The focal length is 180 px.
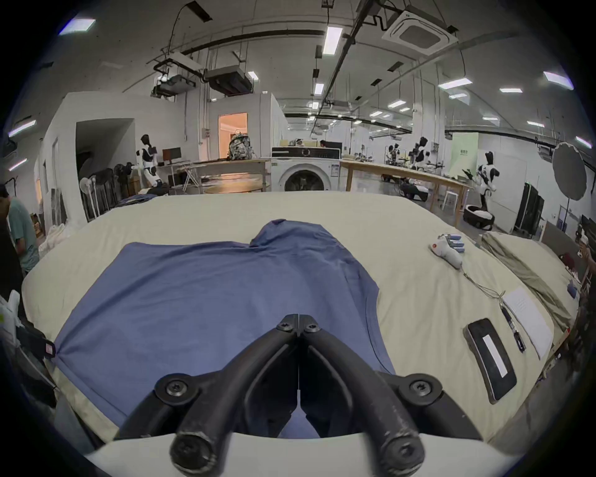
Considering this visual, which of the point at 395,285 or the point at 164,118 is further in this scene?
the point at 164,118

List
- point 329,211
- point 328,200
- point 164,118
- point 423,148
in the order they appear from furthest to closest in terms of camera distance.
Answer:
point 164,118
point 423,148
point 328,200
point 329,211

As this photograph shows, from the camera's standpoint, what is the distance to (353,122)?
681.4 cm

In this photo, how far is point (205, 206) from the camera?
0.752 metres

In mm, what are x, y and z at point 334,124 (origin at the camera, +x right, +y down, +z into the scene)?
(1714, -5380, 7131)

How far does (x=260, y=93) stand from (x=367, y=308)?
705.7 cm

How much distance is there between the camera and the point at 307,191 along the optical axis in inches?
39.65

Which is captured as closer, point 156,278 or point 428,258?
point 156,278

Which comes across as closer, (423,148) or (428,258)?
(428,258)

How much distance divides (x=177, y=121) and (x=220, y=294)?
22.622ft

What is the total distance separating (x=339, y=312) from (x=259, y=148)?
21.456 ft

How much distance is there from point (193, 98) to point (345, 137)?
6.587m

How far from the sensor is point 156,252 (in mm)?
381

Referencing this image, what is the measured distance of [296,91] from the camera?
21.192ft

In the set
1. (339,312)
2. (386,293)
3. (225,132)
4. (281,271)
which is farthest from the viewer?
(225,132)

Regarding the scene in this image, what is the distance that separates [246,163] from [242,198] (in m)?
0.802

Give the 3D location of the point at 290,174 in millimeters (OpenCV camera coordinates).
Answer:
(-65, -549, 1455)

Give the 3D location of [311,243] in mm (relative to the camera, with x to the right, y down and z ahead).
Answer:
(32, 12, 423)

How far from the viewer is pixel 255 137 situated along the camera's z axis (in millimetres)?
5503

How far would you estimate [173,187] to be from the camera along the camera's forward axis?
4.331m

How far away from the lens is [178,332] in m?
0.210

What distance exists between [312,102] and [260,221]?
8.986m

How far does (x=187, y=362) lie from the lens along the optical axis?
6.73 inches
